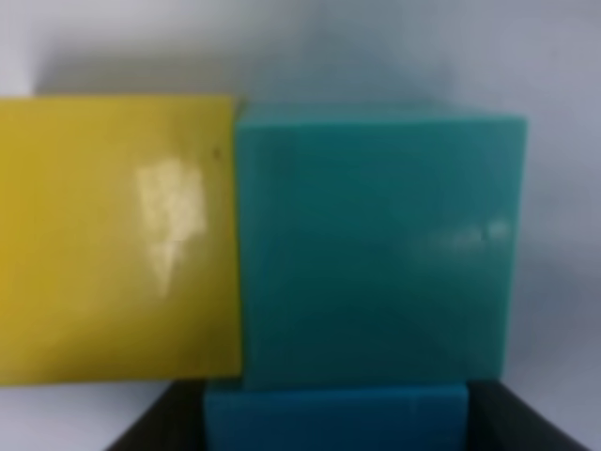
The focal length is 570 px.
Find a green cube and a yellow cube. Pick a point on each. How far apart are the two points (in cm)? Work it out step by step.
Green cube: pixel (376, 244), depth ≈ 8.3 cm
Yellow cube: pixel (118, 240), depth ≈ 8.1 cm
Offset in the image plane ≈ 3.7 cm
Depth offset = 8.3 - 8.1 = 0.2 cm
Straight-line distance = √(offset in the image plane² + depth offset²) = √(3.7² + 0.2²) = 3.7 cm
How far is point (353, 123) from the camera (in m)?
0.079
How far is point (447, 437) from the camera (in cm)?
9.7
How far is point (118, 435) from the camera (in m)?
0.101
